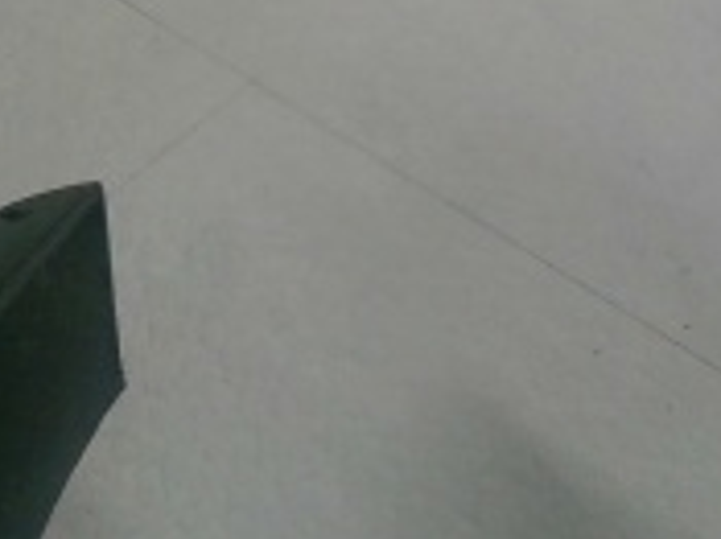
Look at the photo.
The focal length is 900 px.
The scene depth at the spot at pixel column 525, row 203 is 0.169 metres.
The spot at pixel column 294, row 331 sits 0.155 metres from the camera.
The z-distance from the camera to the spot at pixel column 620, row 146 is 0.177 metres.
In the comparison between the spot at pixel column 22, row 39 and the spot at pixel column 203, row 253, the closer to the camera is the spot at pixel column 203, row 253.
The distance between the lens and the spot at pixel column 463, row 236 is 0.165 metres.
As the crow flies, the spot at pixel column 525, row 203 to the spot at pixel column 22, row 39 is 0.115 metres.
As the crow flies, the spot at pixel column 203, row 253 to the spot at pixel column 620, row 146 is 0.084 metres.
Looking through the camera, the spot at pixel column 109, row 63 is about 0.190 metres away.
